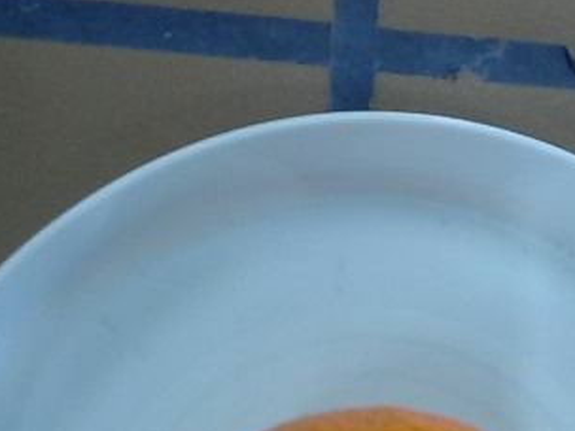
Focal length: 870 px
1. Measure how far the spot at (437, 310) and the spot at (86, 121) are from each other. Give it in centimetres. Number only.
8.3
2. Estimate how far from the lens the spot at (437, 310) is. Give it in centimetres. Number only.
18.2
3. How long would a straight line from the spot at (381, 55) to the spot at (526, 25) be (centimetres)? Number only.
3.4
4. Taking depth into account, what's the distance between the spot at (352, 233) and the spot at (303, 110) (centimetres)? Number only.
2.9
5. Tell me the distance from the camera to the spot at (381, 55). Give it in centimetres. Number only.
19.1
